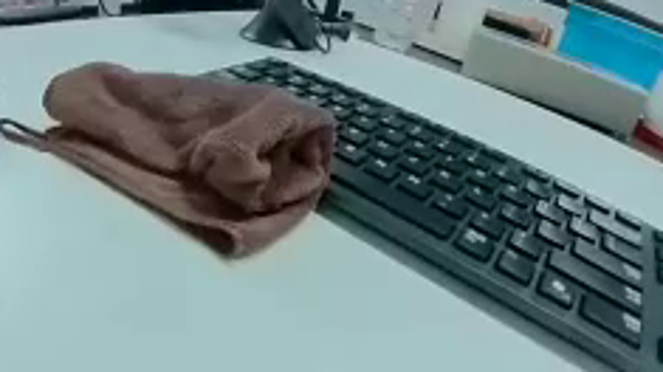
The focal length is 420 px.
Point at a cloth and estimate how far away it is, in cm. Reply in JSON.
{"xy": [235, 159], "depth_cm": 16.9}
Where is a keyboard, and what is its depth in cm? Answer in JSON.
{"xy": [630, 300], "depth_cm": 14.8}
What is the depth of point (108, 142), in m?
0.205
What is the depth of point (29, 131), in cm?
21.5
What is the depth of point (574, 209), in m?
0.203
